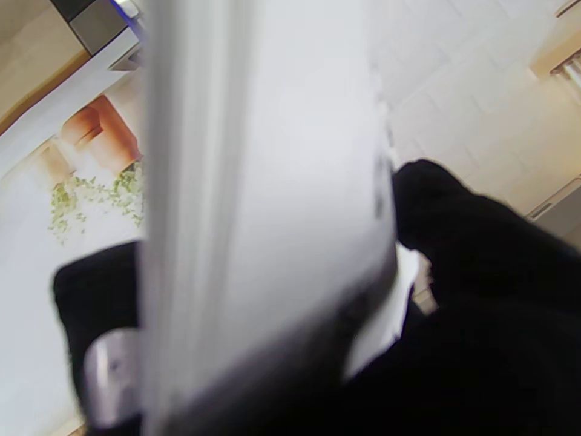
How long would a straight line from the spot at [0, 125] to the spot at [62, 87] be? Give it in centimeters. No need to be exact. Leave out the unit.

12

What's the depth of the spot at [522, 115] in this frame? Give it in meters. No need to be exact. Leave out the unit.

0.58

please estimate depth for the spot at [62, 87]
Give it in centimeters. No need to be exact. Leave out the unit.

50

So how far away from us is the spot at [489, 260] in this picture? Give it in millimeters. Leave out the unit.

67

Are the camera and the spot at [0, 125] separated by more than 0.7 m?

No.

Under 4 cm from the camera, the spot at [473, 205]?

No.

